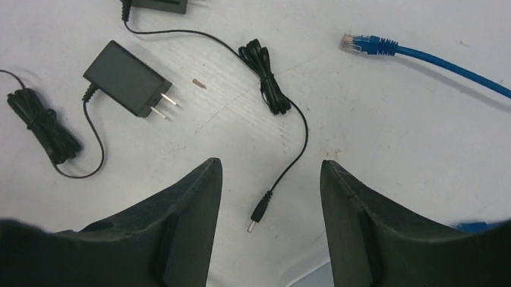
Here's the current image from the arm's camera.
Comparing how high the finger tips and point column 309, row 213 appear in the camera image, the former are higher.
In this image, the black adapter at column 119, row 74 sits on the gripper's left.
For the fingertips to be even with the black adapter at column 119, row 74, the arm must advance 9.6 centimetres.
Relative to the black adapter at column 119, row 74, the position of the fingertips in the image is lower.
